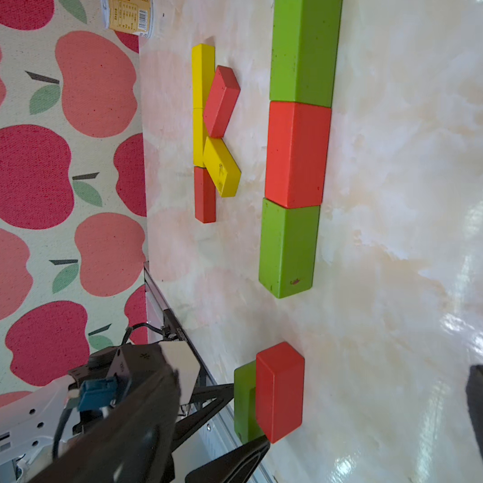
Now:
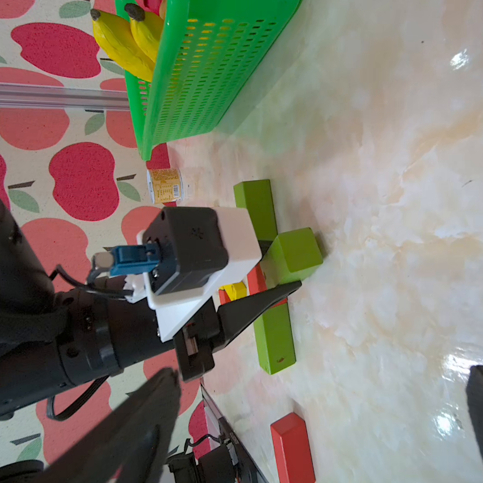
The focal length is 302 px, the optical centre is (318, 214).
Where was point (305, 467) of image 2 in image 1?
[293, 408]
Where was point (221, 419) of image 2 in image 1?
[166, 311]
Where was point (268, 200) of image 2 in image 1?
[332, 32]
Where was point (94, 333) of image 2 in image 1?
moved
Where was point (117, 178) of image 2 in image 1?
out of view
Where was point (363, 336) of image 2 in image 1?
out of view
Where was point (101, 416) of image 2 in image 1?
[16, 280]
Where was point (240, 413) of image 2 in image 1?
[197, 316]
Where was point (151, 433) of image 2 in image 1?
on the gripper
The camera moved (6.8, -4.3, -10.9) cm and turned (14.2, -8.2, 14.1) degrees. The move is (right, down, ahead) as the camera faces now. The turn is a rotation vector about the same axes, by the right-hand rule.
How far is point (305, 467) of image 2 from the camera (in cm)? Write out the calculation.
Match in image 1: (293, 408)
Lens distortion: small, but non-square pixels can throw off triangulation
Depth ≈ 30.8 cm
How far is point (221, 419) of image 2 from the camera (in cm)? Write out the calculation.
Match in image 1: (166, 311)
Lens distortion: small, but non-square pixels can throw off triangulation
Depth ≈ 62.7 cm
